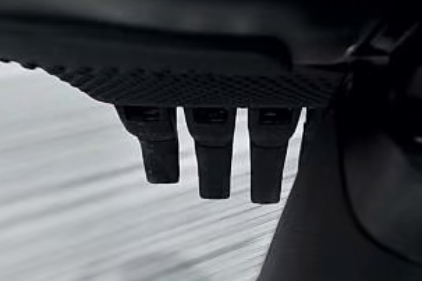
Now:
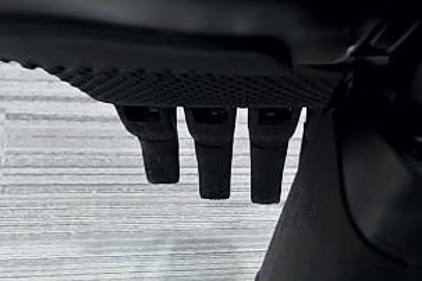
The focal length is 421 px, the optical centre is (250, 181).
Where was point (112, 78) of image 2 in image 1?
on the gripper
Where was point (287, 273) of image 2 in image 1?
on the gripper
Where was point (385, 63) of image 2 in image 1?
on the gripper
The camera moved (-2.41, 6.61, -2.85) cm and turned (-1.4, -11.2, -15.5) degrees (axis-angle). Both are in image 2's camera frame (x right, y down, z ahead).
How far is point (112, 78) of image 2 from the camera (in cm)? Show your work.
Same point in image 1: it moves with the camera, so can't triangulate
Depth by eye ≈ 7.3 cm
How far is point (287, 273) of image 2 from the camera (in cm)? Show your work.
Same point in image 1: it moves with the camera, so can't triangulate
Depth by eye ≈ 7.3 cm
